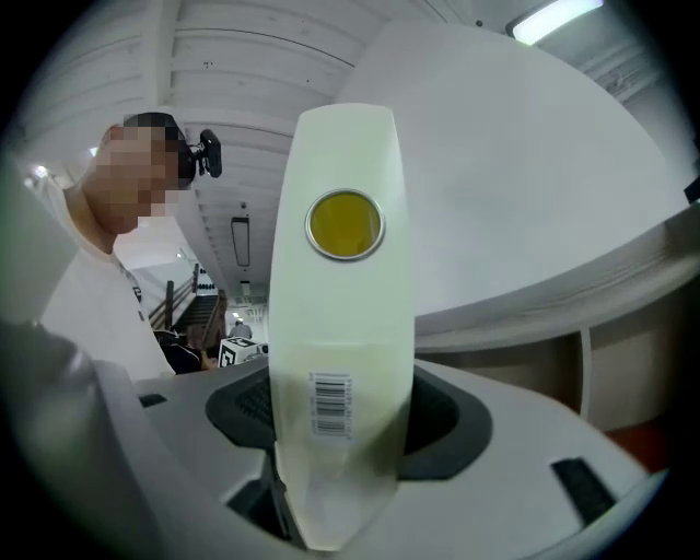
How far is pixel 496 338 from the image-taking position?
0.186 metres

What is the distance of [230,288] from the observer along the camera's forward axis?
4391 millimetres

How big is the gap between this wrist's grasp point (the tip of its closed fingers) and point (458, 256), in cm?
37.6

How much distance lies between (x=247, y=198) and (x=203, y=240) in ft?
3.824

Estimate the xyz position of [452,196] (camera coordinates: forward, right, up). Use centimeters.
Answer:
(35.7, 25.8, 20.2)

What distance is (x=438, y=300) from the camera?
397 millimetres

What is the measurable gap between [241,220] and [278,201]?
1.863ft

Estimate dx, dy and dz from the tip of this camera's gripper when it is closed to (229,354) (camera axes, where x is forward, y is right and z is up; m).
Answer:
(0.147, -0.222, -0.097)

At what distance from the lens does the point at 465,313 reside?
0.984ft

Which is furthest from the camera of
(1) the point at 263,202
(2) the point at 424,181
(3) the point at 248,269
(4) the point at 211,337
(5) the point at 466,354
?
(3) the point at 248,269

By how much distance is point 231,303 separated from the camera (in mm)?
4647

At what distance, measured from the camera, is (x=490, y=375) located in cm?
27.4

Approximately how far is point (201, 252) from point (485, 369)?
11.271ft

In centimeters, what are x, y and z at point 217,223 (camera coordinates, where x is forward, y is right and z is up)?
(196.3, -194.0, 75.7)

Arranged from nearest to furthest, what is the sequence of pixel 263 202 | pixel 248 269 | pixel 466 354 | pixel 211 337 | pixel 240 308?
1. pixel 466 354
2. pixel 263 202
3. pixel 211 337
4. pixel 248 269
5. pixel 240 308

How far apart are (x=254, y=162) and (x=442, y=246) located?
1.855m

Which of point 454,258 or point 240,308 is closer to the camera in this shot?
point 454,258

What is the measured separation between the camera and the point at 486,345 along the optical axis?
194 mm

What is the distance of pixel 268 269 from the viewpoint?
378.3cm

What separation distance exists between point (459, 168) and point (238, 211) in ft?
7.997

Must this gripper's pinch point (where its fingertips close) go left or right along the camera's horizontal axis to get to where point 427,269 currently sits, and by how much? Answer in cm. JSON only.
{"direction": "right", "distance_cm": 21.7}

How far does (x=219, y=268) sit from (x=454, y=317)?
4181 mm

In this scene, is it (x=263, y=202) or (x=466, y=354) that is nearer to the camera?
(x=466, y=354)

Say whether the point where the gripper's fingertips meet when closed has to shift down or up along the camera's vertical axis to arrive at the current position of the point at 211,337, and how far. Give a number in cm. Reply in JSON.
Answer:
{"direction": "down", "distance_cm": 106.9}

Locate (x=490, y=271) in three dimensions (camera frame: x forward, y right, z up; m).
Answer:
(0.291, 0.299, 0.008)

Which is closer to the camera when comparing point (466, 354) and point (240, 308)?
point (466, 354)

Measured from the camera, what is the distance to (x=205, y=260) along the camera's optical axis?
2.436 metres
